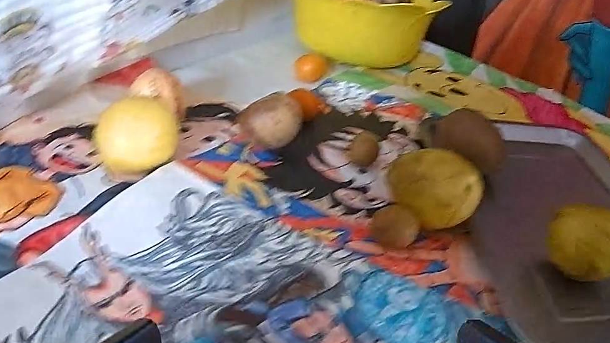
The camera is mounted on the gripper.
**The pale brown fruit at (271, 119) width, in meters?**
0.050 meters.

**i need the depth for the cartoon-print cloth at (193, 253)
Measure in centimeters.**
25.2 centimeters.

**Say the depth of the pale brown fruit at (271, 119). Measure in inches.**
13.4 inches.

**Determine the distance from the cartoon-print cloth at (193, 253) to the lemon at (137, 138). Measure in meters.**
0.093 meters.

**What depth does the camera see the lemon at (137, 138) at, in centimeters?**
28.9 centimeters.

